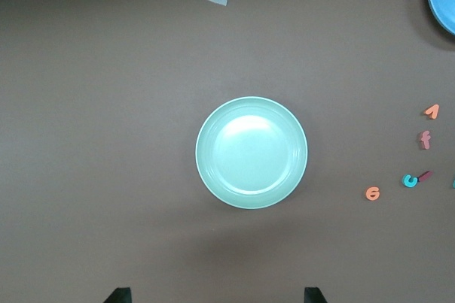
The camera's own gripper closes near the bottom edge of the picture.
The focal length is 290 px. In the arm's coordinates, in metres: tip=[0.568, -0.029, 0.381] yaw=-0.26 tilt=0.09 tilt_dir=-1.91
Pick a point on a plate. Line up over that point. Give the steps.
Plate: at (251, 152)
Where the gripper would land: (233, 182)
Offset right in the image ≈ 0.034 m
Offset up in the image ≈ 0.054 m
Image right, in the arm's axes = (cos(yaw), sin(yaw)) = (cos(-0.26), sin(-0.26)) = (0.966, -0.257)
Image up, in the arm's axes = (-sin(yaw), cos(yaw)) = (0.257, 0.966)
Move = offset right × image right + offset up × image up = 0.034 × (0.966, -0.257) + 0.054 × (0.257, 0.966) = (0.047, 0.043) m
Target = tip + move = (0.568, -0.029) + (0.047, 0.043) = (0.615, 0.014) m
Distance to move = √(0.047² + 0.043²) = 0.064 m
Already lined up (within 0.02 m)? 0.064 ≥ 0.02, so no
